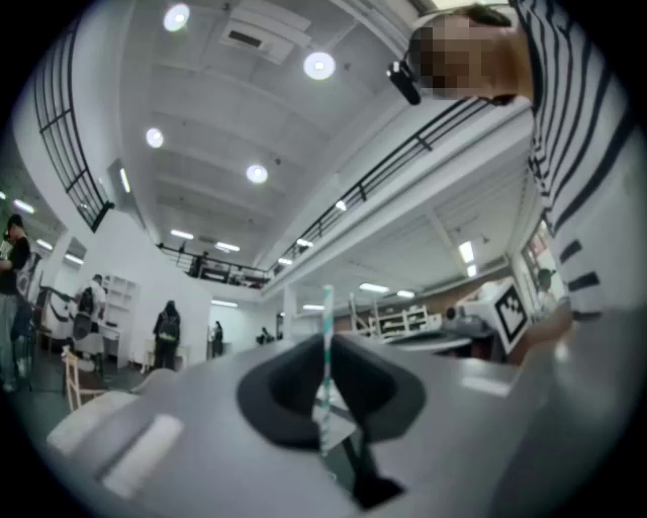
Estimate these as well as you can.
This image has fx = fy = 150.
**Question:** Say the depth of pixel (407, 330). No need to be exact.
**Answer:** About 555 cm.

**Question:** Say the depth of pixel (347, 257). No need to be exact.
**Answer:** About 256 cm.

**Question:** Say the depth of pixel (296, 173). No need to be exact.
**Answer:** About 471 cm.

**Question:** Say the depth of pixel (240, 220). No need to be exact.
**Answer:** About 625 cm.

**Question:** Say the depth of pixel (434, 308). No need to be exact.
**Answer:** About 538 cm.

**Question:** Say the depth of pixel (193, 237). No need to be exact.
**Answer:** About 636 cm.

